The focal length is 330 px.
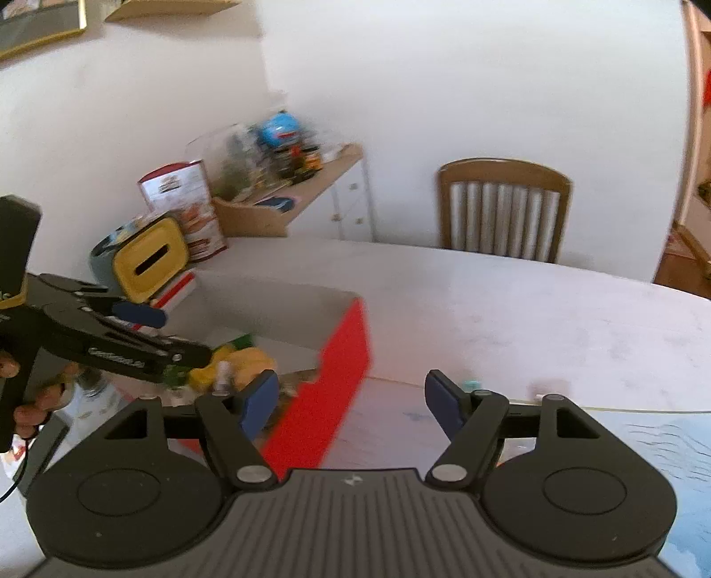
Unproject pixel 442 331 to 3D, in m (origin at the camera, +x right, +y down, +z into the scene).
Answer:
(0.124, 0.047, 0.444)

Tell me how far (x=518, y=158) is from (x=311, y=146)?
705 mm

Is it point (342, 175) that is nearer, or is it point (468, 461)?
point (468, 461)

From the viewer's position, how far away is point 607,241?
0.998 meters

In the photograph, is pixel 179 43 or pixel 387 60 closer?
pixel 179 43

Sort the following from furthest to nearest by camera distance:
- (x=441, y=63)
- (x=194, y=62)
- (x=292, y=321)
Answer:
(x=441, y=63)
(x=194, y=62)
(x=292, y=321)

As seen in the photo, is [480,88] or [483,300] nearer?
[483,300]

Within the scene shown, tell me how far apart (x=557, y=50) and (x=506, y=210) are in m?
0.608

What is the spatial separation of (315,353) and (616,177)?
3.866 feet

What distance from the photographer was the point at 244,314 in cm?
46.7

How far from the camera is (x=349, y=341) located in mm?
344

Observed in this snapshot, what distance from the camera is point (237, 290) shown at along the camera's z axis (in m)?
0.441

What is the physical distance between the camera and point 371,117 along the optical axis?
1.069 meters

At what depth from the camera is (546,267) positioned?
0.511 metres

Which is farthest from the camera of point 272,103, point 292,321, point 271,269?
point 272,103

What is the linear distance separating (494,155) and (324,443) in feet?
3.519

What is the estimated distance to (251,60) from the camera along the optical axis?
960 millimetres

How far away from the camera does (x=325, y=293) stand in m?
0.374

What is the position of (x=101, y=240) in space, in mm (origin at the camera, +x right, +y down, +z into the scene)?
(-592, -134, 616)

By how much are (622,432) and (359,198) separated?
107.4 centimetres

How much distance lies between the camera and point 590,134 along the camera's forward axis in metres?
0.806

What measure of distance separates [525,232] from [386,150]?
1.886ft

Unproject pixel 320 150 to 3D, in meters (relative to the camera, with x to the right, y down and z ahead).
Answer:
(-0.107, -0.488, 1.030)
